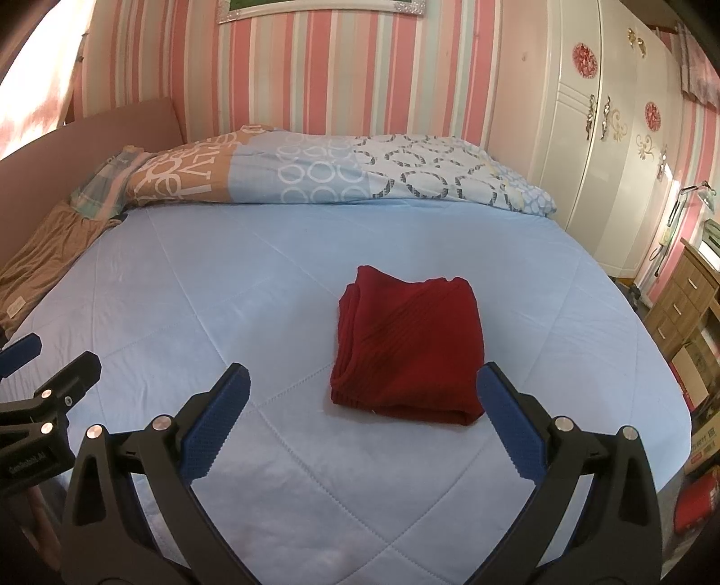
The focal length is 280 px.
How far is the point at column 220, row 277 away from the point at column 522, row 383?
A. 210.3 cm B. 62.4 cm C. 386.1 cm D. 114.6 cm
=> B
How big is the depth gap between the point at column 376, row 222 and the point at column 220, row 277?
A. 47.5 cm B. 23.7 cm C. 33.6 cm D. 16.7 cm
=> B
Of the point at column 441, row 405 and the point at column 275, row 60, is the latter farther from the camera?
A. Yes B. No
=> A
Between the point at column 522, row 383 and the point at column 227, row 310, which is nearer the lens?
A. the point at column 227, row 310 B. the point at column 522, row 383
=> B
Distance of the point at column 357, row 458 from the lens?
A. 16.1 cm B. 28.9 cm
=> B
